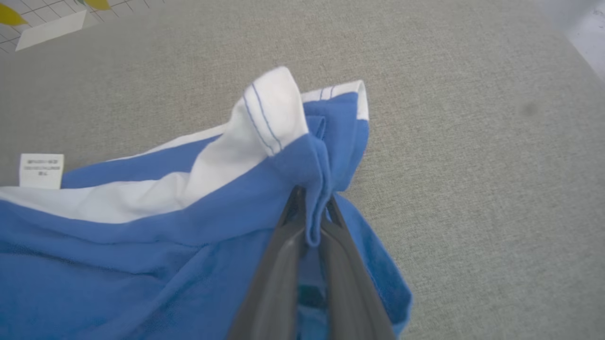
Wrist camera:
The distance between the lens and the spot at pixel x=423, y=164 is 15.7cm.
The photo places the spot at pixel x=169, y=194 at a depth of 13.4cm.
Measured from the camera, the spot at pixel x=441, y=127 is 16.7cm away.
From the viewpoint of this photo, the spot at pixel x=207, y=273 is 12.4cm away.
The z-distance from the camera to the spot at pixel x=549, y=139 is 16.2cm.
